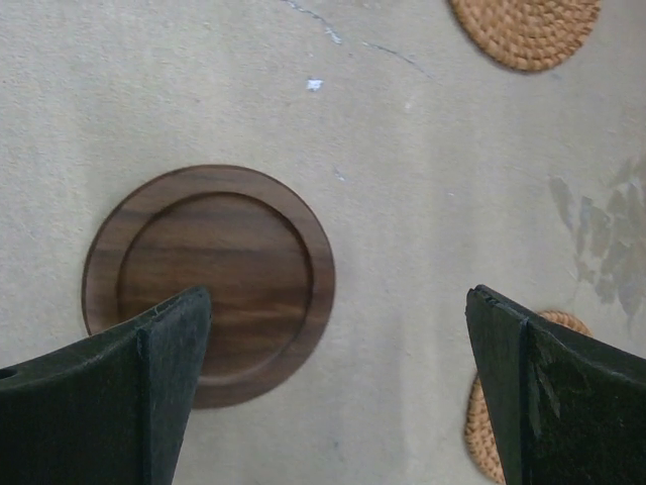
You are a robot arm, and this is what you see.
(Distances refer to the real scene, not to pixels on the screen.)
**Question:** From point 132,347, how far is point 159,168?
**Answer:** 7.8 cm.

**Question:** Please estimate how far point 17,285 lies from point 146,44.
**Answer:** 8.9 cm.

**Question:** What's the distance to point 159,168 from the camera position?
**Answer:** 15.5 cm.

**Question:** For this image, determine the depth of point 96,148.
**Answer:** 14.8 cm.

